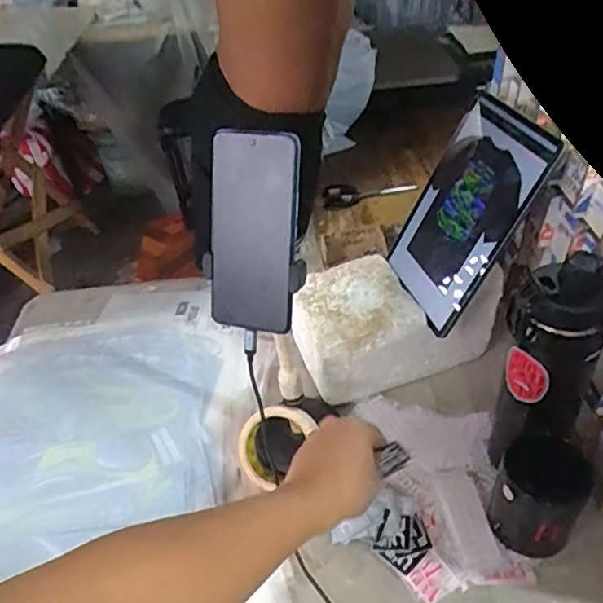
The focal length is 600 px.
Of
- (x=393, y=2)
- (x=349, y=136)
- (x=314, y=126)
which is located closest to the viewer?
(x=314, y=126)

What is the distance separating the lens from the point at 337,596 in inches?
23.38

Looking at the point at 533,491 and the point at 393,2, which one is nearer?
the point at 533,491

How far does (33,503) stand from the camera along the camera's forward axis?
0.68m

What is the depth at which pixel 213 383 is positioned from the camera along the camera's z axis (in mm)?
805

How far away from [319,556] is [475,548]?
15.9 centimetres

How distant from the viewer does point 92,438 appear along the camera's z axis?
28.94 inches

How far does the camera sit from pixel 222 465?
70.8cm

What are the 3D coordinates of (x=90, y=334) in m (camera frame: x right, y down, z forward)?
(-0.312, 0.049, 0.894)

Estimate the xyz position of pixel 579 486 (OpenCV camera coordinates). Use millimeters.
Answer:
(262, 174, 568)

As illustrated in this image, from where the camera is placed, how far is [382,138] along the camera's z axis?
53.45 inches

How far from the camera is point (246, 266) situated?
1.707 feet

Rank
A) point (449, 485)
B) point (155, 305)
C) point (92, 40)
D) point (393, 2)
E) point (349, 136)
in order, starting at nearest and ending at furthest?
point (449, 485), point (155, 305), point (349, 136), point (393, 2), point (92, 40)

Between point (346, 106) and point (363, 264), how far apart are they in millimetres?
640

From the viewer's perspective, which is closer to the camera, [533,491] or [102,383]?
[533,491]

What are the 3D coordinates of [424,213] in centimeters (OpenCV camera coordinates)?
(15.8, -11.4, 77.6)

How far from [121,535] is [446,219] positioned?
1.700 ft

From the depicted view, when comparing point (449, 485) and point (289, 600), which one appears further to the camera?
point (449, 485)

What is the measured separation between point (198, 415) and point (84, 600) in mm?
451

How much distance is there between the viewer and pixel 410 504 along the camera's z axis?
25.59 inches

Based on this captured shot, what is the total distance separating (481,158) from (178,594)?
0.55 meters

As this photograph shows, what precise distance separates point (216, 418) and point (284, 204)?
0.36m

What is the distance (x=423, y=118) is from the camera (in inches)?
52.92
